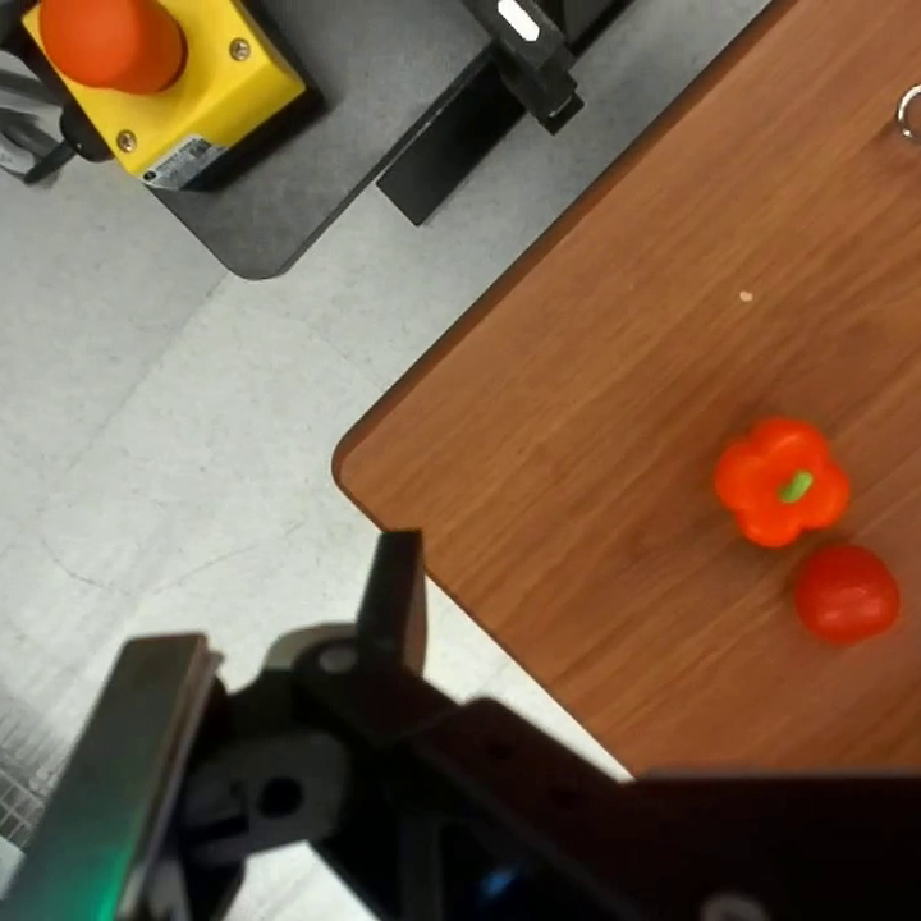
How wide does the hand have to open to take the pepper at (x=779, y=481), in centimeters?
4.3 centimeters
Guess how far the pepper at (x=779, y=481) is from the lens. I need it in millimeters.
349 millimeters
